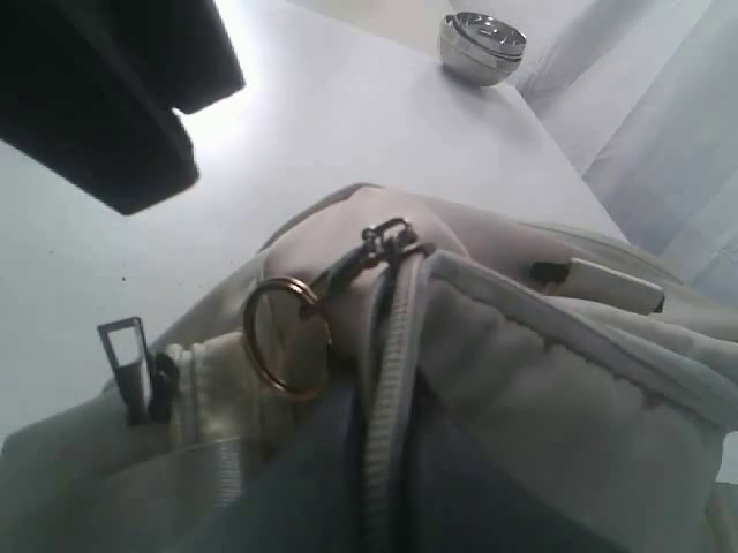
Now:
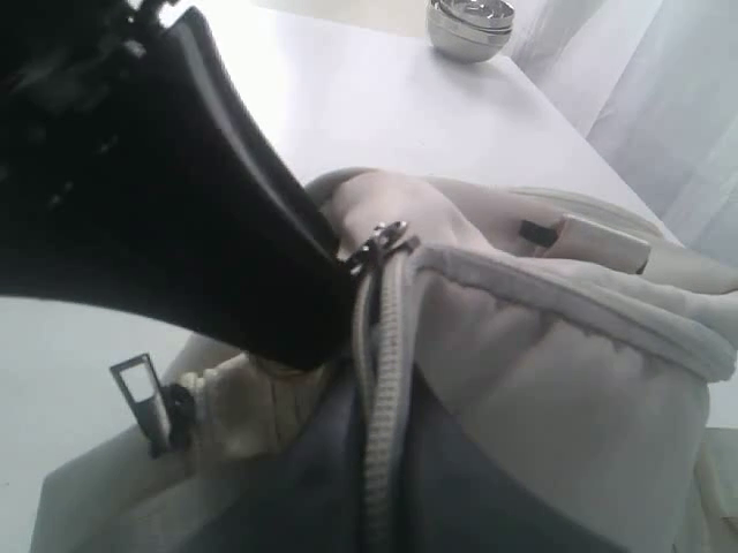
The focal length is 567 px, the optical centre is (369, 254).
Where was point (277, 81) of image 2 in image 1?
[281, 73]
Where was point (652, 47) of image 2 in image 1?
[659, 96]
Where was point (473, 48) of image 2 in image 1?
[482, 71]
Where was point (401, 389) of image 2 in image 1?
moved
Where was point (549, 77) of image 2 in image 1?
[551, 113]
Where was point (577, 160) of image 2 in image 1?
[572, 197]
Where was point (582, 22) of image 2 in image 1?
[592, 62]
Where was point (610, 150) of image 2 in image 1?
[604, 192]
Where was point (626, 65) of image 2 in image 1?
[631, 110]
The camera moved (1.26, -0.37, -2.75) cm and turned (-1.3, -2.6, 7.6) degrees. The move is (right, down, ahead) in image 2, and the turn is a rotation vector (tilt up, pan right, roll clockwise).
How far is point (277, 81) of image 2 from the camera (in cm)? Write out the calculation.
Same point in image 1: (281, 73)
Lens distortion: small
With the camera's turn undone = (281, 73) rotated by (1.3, 2.6, -7.6) degrees = (283, 72)
Shift in y = 72 - 81 = -9 px, too small to triangulate
Estimated depth: about 75.9 cm
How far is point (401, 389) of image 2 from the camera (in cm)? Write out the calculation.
Same point in image 1: it moved, so can't triangulate
Estimated depth: about 9.9 cm
